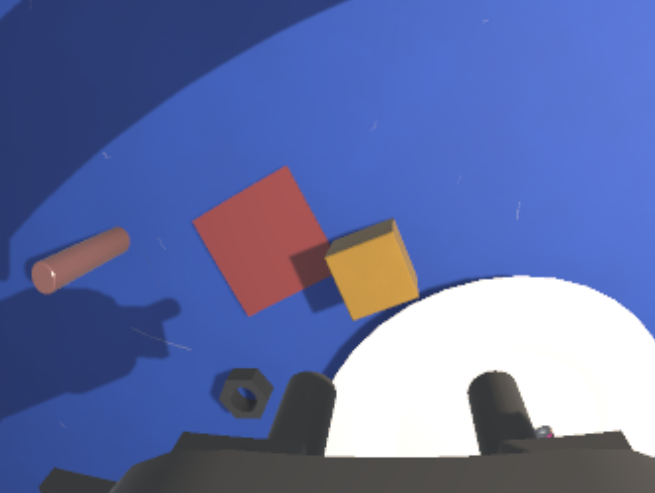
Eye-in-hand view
Query: how far away is the spot at (280, 133) from the cylinder located at (78, 260)
Tell me briefly.
Result: Straight line: 5.6 in.
Query: how far away is the nut located at (242, 402) from the plate located at (517, 333)
Tell me briefly.
Result: Straight line: 7.8 in.
Query: how far away is the tile located at (266, 242) from the cube located at (373, 270)
Tell me briefly.
Result: Straight line: 3.1 in.
Query: how far away is the spot at (92, 418) from the spot at (652, 286)
Tell me briefly.
Result: Straight line: 18.0 in.
